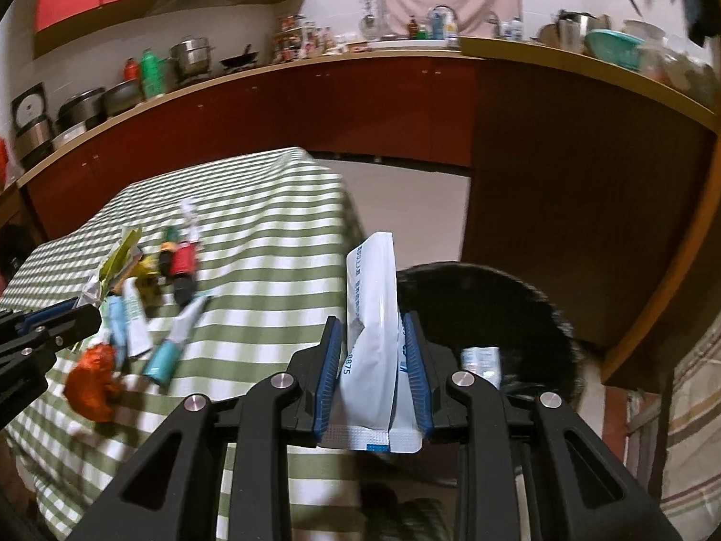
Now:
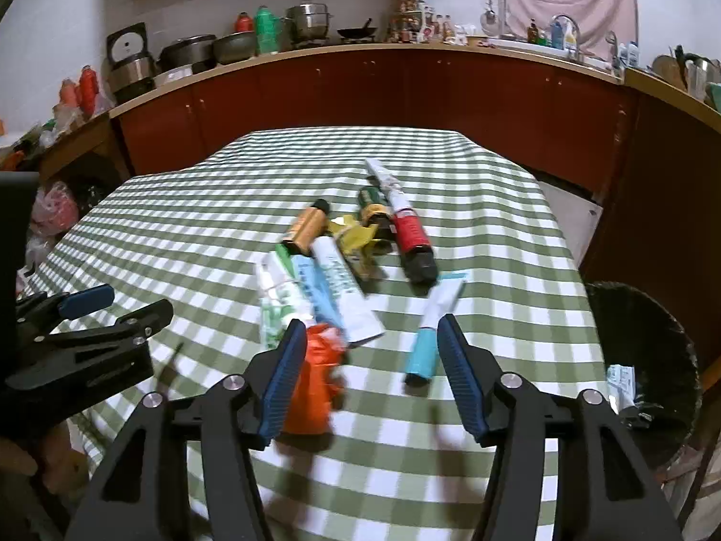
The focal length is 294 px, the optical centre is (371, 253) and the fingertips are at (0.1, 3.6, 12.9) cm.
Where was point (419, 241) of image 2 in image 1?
[180, 268]
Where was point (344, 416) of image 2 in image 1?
[122, 410]
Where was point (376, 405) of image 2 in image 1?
[137, 401]
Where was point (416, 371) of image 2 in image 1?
[152, 373]
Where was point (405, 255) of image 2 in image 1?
[171, 282]
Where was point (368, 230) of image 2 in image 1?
[144, 267]
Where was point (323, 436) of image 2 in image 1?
[108, 424]
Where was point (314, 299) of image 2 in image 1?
[112, 328]
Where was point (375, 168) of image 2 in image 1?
[184, 207]
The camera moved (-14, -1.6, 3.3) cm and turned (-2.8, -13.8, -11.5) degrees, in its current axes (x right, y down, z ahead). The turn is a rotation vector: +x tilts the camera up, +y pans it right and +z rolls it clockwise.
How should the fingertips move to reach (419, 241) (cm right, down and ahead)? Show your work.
In image 1: (180, 268)
Lens distortion: too large to triangulate
Depth ≈ 20.7 cm
Right of the camera = (x - centre x) * depth / focal length = (419 - 371) * 20.7 / 294 = 3.4 cm
Down from the camera = (y - centre y) * depth / focal length = (241 - 253) * 20.7 / 294 = -0.8 cm
Offset = (right, down, depth) - fingertips = (3.4, -0.8, 20.7) - (0.1, 3.6, 12.9) = (3.3, -4.4, 7.8) cm
Between the fingers? no
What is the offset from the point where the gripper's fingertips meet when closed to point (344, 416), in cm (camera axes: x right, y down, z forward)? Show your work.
In image 1: (122, 410)
Lens distortion: too large to triangulate
Depth ≈ 13.8 cm
Right of the camera ≈ -1.4 cm
Down from the camera ≈ 8.6 cm
Offset = (right, down, depth) - fingertips = (-1.4, 8.6, 13.8) - (0.1, 3.6, 12.9) = (-1.5, 5.0, 0.9) cm
Between the fingers? no
